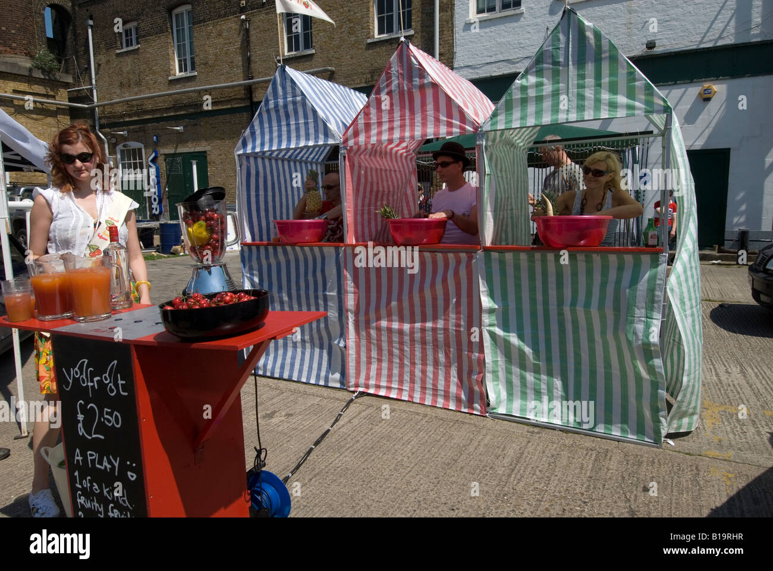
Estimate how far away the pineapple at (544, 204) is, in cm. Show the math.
Edges: (545, 190), (545, 215)
Real size ≈ 21.2 cm
Apparent size = 215 - 190 = 25 px
Focal length ≈ 520 px
Depth = focal length * real size / apparent size = 520 * 21.2 / 25 = 441.0 cm
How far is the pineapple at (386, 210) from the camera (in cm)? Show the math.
Edges: (384, 204), (396, 218)
Real size ≈ 16.3 cm
Apparent size = sqrt((396 - 384)^2 + (218 - 204)^2) = 18 px
Depth = focal length * real size / apparent size = 520 * 16.3 / 18 = 470.9 cm
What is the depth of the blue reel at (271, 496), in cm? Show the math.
Edges: (268, 471), (268, 517)
Real size ≈ 23.5 cm
Apparent size = 517 - 471 = 46 px
Depth = focal length * real size / apparent size = 520 * 23.5 / 46 = 265.7 cm
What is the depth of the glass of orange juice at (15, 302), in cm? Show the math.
Edges: (14, 278), (23, 321)
Real size ≈ 19.4 cm
Apparent size = sqrt((23 - 14)^2 + (321 - 278)^2) = 44 px
Depth = focal length * real size / apparent size = 520 * 19.4 / 44 = 229.3 cm
